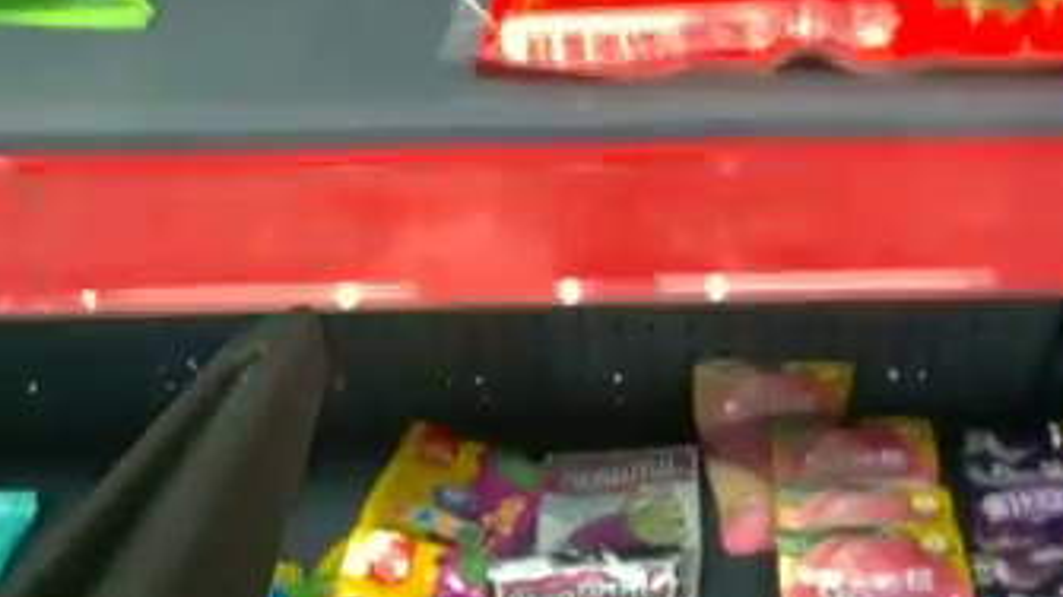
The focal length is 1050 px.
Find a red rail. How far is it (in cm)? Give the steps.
Location: (655, 220)
Edge pixels: (652, 145), (654, 300)
Apparent size = √((654 - 652)² + (300 - 145)²) = 155 px
Real size ≈ 3.9 cm
Distance = focal length × real size / apparent size = 1050 × 3.9 / 155 = 26.4 cm
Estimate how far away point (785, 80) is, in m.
0.28
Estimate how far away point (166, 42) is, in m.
0.30
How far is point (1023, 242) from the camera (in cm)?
27.2
